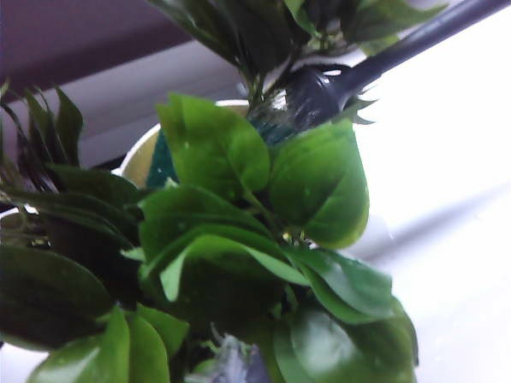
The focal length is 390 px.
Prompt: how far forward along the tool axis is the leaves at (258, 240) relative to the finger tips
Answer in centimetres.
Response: 5.2

